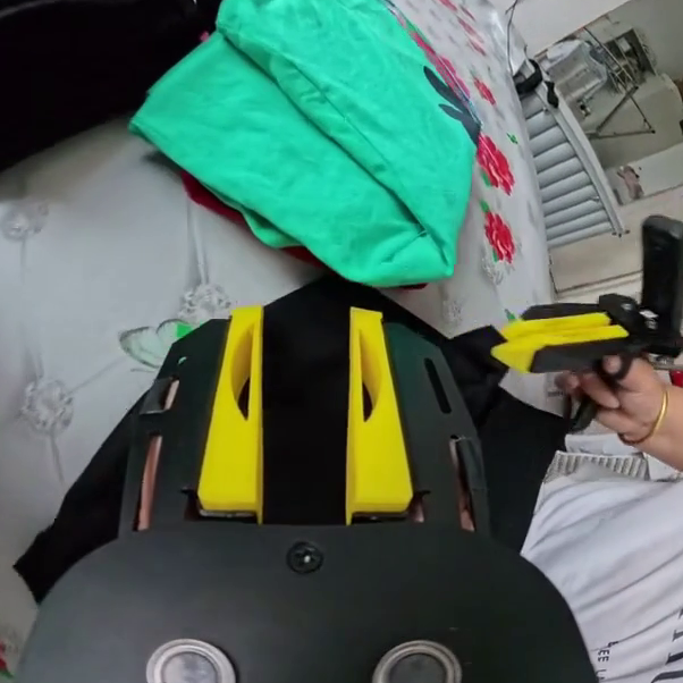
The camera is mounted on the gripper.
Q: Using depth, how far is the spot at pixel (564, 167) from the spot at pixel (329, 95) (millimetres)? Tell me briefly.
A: approx 1370 mm
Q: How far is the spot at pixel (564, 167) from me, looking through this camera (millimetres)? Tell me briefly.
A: About 981 mm from the camera.
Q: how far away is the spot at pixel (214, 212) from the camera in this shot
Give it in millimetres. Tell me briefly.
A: 151 mm or so.
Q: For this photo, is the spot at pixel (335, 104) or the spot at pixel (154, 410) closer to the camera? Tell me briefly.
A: Pretty sure it's the spot at pixel (154, 410).
